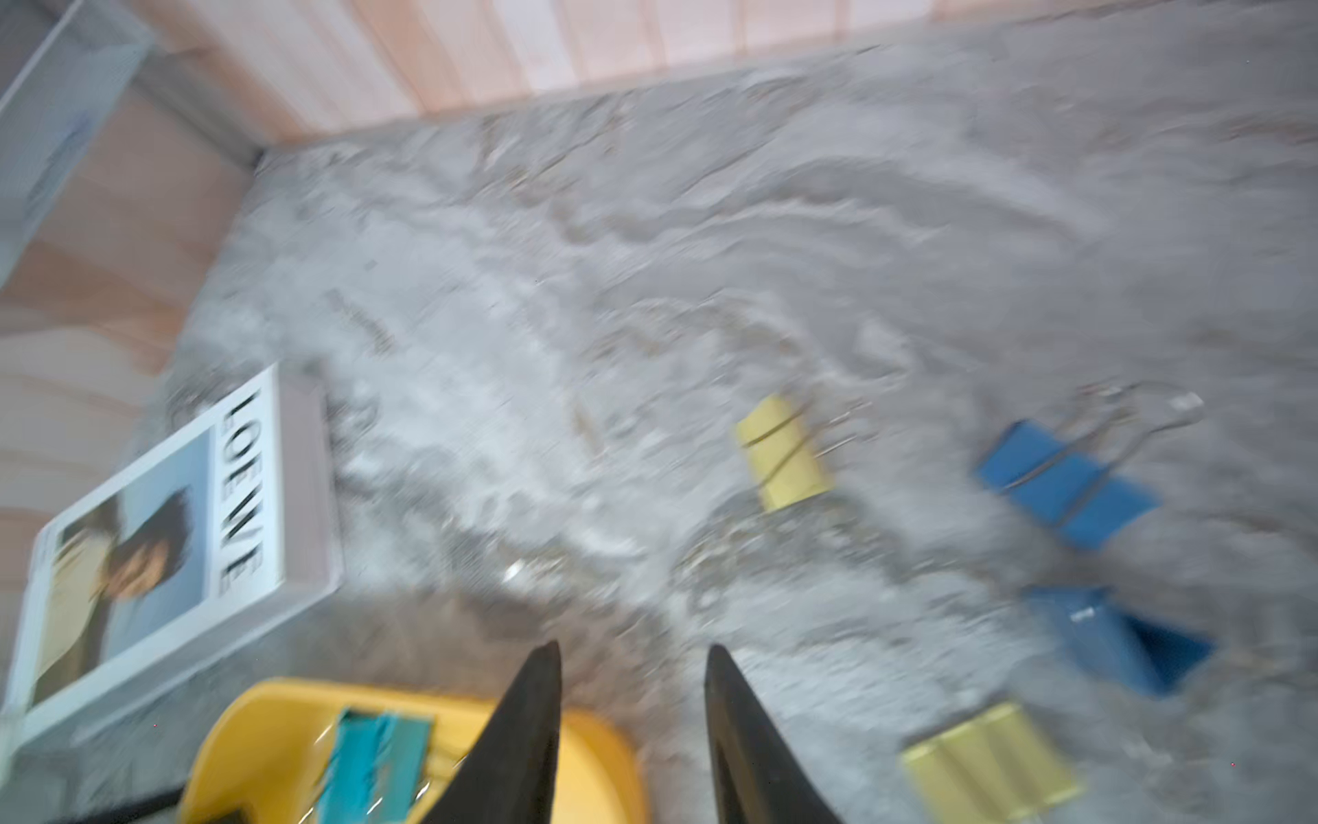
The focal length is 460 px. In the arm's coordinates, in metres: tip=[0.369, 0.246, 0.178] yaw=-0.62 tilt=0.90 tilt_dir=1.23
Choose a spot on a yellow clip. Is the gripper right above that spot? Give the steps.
Yellow clip: at (789, 473)
Going straight down, the gripper lands at: (740, 633)
Gap right in the image ≈ 0.034 m
Gap up in the image ≈ 0.077 m
Image right, in the arm's axes = (cos(yaw), sin(yaw)) = (cos(-0.62), sin(-0.62)) = (0.814, -0.581)
Image up, in the arm's axes = (-sin(yaw), cos(yaw)) = (0.581, 0.814)
Move = gap right × image right + gap up × image up = 0.034 × (0.814, -0.581) + 0.077 × (0.581, 0.814) = (0.072, 0.043) m
Goal = tip + move = (0.369, 0.246) + (0.072, 0.043) = (0.441, 0.289) m
Length of the move = √(0.072² + 0.043²) = 0.084 m
Lined up (within 0.02 m)? 0.084 ≥ 0.02, so no
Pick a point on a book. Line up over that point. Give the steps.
Book: at (194, 553)
Going straight down, the gripper lands at: (740, 633)
Gap right in the image ≈ -0.379 m
Gap up in the image ≈ 0.042 m
Image right, in the arm's axes = (cos(yaw), sin(yaw)) = (cos(-0.62), sin(-0.62)) = (0.814, -0.581)
Image up, in the arm's axes = (-sin(yaw), cos(yaw)) = (0.581, 0.814)
Move = gap right × image right + gap up × image up = -0.379 × (0.814, -0.581) + 0.042 × (0.581, 0.814) = (-0.284, 0.254) m
Goal = tip + move = (0.369, 0.246) + (-0.284, 0.254) = (0.085, 0.500) m
Length of the move = √((-0.284)² + 0.254²) = 0.381 m
Lined up before the move (within 0.02 m)? 0.381 ≥ 0.02, so no
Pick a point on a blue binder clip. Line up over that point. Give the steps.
Blue binder clip: at (1050, 473)
Going straight down, the gripper lands at: (740, 633)
Gap right in the image ≈ 0.152 m
Gap up in the image ≈ 0.068 m
Image right, in the arm's axes = (cos(yaw), sin(yaw)) = (cos(-0.62), sin(-0.62)) = (0.814, -0.581)
Image up, in the arm's axes = (-sin(yaw), cos(yaw)) = (0.581, 0.814)
Move = gap right × image right + gap up × image up = 0.152 × (0.814, -0.581) + 0.068 × (0.581, 0.814) = (0.163, -0.033) m
Goal = tip + move = (0.369, 0.246) + (0.163, -0.033) = (0.532, 0.213) m
Length of the move = √(0.163² + (-0.033)²) = 0.166 m
Lined up before the move (within 0.02 m)? 0.166 ≥ 0.02, so no
